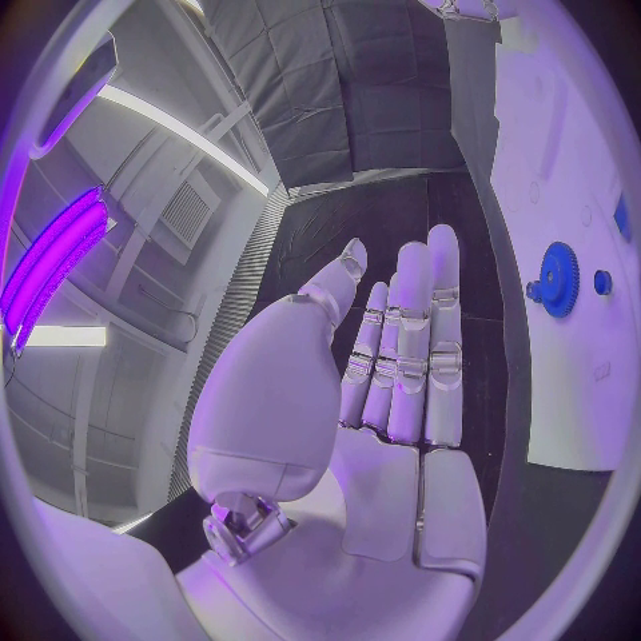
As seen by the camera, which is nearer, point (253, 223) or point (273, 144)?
point (273, 144)

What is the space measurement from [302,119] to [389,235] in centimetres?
76.0

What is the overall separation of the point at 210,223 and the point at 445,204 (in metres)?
2.067

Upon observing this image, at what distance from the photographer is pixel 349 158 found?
95.4 centimetres

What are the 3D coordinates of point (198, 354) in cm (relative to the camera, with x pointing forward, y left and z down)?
(130.1, 104.4, 21.2)

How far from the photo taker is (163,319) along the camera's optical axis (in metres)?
1.335

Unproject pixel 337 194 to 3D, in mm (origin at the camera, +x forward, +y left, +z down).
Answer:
(1130, -98, -711)

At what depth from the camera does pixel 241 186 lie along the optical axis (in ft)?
5.917

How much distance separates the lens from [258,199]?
1703 mm

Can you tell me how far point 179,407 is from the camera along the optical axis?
1200 millimetres

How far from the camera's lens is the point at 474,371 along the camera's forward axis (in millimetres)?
540

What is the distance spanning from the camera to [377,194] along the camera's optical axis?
38.54 inches

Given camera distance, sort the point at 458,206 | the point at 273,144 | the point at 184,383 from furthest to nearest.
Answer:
the point at 184,383 → the point at 273,144 → the point at 458,206

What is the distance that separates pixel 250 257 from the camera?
1.348m

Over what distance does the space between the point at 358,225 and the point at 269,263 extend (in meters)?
0.630

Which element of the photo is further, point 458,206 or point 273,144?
point 273,144

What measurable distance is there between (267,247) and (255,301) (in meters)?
0.366
